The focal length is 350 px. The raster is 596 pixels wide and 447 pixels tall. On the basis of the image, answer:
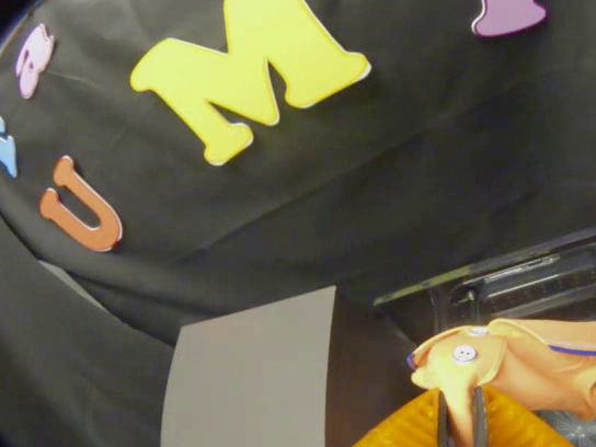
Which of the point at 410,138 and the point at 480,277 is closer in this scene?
the point at 480,277

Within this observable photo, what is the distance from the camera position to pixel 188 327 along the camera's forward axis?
568 mm

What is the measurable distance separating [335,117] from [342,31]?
0.578ft

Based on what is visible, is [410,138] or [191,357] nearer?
[191,357]

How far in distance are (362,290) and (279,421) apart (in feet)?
2.43

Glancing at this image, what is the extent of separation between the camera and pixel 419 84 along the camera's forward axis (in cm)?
53.1

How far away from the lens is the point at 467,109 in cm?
56.8

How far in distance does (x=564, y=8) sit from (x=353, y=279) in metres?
0.90

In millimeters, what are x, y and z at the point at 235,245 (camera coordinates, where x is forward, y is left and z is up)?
(854, 158, -57)

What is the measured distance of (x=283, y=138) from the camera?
62.3 centimetres

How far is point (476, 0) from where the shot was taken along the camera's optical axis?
15.28 inches

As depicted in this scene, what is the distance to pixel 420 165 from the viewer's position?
670 mm

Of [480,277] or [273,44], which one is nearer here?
[480,277]

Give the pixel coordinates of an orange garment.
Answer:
(526, 362)

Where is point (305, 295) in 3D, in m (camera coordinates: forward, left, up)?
(0.429, -0.006, -0.098)

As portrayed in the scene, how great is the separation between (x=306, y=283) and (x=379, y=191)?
395mm

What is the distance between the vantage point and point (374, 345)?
0.41 metres

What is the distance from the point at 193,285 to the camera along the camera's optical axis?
39.55 inches
